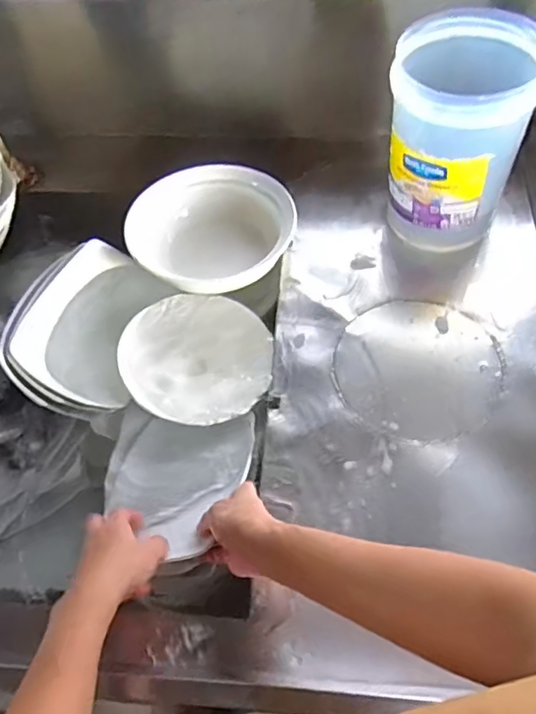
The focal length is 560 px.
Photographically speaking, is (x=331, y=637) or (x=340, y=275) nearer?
(x=331, y=637)

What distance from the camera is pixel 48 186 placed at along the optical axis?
897mm

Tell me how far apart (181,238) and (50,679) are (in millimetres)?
586

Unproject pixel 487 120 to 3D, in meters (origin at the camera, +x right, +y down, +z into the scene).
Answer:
(0.249, -0.268, 0.647)

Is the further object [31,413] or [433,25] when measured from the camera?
[31,413]

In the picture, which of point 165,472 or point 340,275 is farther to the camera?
point 340,275

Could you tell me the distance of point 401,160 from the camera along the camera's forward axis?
2.256 ft

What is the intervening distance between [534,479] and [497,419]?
7.6cm

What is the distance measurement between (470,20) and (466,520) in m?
0.532

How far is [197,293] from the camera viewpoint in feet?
2.479

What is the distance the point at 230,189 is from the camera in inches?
31.16

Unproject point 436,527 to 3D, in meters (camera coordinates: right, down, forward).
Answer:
(0.171, 0.174, 0.561)

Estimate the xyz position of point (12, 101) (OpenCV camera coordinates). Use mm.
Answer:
(-378, -379, 852)

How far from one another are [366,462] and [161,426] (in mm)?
245

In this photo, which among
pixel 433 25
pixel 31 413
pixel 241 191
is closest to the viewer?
pixel 433 25

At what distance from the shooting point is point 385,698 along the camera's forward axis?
0.458 meters

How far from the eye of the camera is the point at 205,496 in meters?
0.605

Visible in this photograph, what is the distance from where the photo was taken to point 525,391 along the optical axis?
63.3 cm

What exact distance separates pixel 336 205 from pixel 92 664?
0.645m

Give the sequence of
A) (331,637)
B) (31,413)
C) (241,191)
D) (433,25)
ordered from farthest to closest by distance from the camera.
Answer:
(241,191) > (31,413) > (433,25) > (331,637)

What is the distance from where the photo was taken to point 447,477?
23.11 inches

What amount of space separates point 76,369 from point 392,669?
498mm

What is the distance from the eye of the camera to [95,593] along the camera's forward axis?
43.9 centimetres
